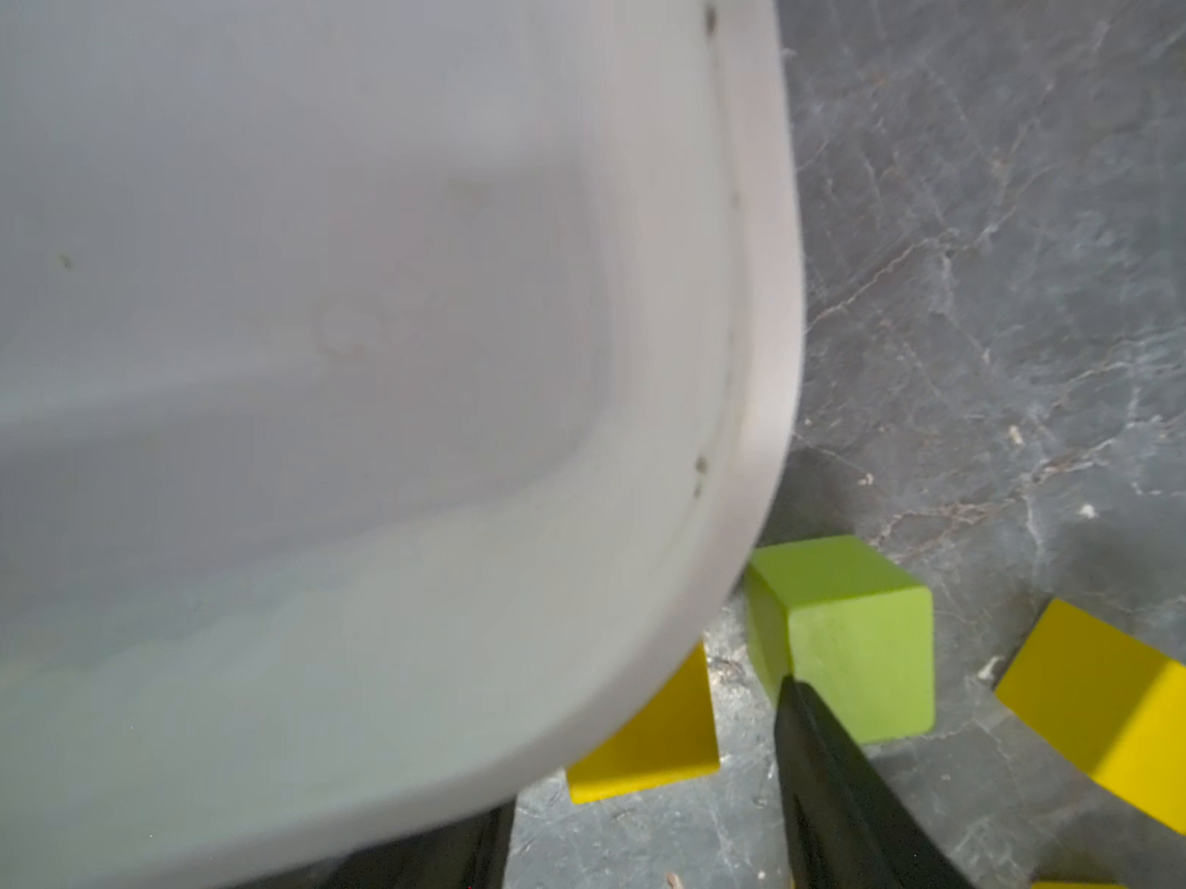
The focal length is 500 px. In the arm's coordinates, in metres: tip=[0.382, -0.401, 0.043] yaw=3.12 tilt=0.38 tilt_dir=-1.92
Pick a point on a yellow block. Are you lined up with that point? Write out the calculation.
Yellow block: at (1129, 714)
Going straight down, the gripper lands at: (644, 712)
Offset right in the picture ≈ 0.105 m
Offset up in the picture ≈ -0.009 m
Picture right, in the arm's axes = (cos(yaw), sin(yaw)) = (cos(3.12), sin(3.12)) = (-1.000, 0.022)
Picture up, in the arm's axes = (-sin(yaw), cos(yaw)) = (-0.022, -1.000)
Move = offset right × picture right + offset up × picture up = 0.105 × (-1.000, 0.022) + (-0.009) × (-0.022, -1.000) = (-0.105, 0.011) m
Target = tip + move = (0.382, -0.401) + (-0.105, 0.011) = (0.277, -0.390) m
Length of the move = √((-0.105)² + 0.011²) = 0.106 m
Lined up (within 0.02 m)? 0.106 ≥ 0.02, so no
